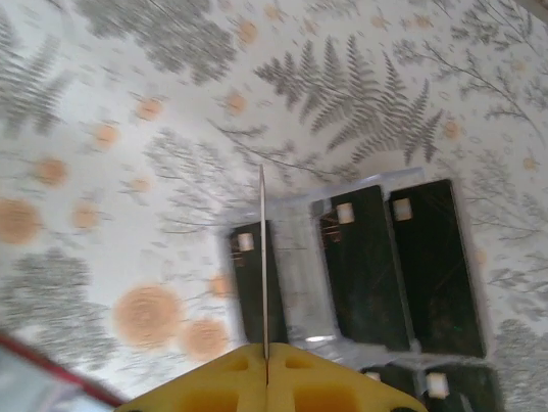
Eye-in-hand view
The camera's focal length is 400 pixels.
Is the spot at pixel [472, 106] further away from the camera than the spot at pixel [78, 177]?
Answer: Yep
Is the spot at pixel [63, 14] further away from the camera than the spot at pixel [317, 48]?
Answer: Nope
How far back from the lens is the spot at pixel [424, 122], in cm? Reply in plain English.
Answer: I'd say 33 cm.
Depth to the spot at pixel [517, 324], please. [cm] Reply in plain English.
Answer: Looks like 32 cm.
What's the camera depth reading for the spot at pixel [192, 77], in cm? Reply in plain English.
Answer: 29 cm.
